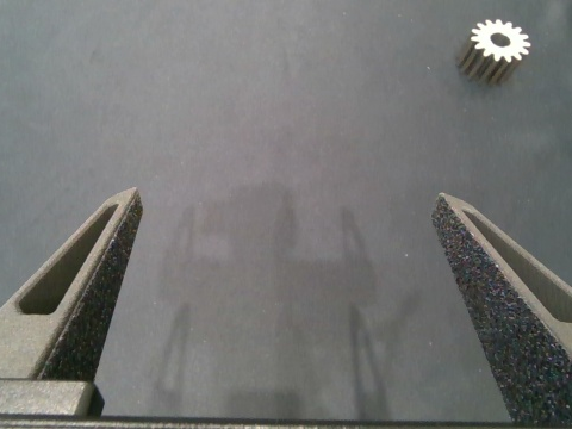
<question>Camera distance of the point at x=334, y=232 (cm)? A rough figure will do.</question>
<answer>26 centimetres</answer>
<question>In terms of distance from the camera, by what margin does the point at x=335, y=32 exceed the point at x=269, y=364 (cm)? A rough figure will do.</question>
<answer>11 centimetres</answer>
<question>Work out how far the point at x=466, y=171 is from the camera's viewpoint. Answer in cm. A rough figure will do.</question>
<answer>28 centimetres</answer>
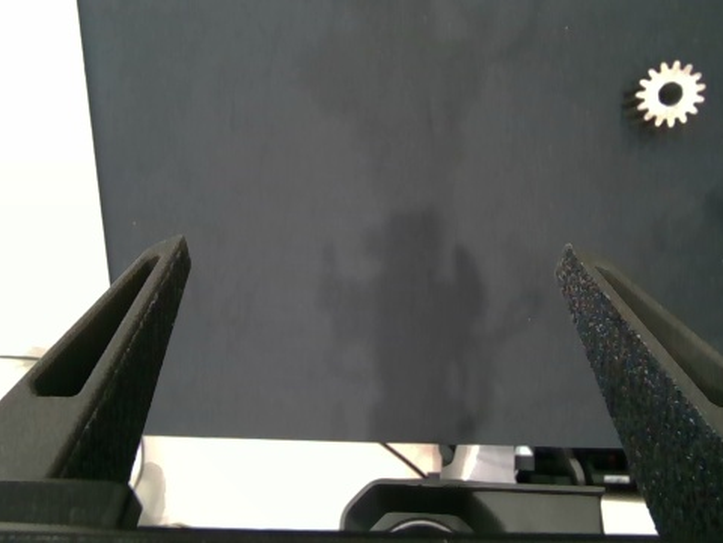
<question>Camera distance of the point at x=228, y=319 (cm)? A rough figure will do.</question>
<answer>42 centimetres</answer>
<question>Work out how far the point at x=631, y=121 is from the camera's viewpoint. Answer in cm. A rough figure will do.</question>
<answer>37 centimetres</answer>
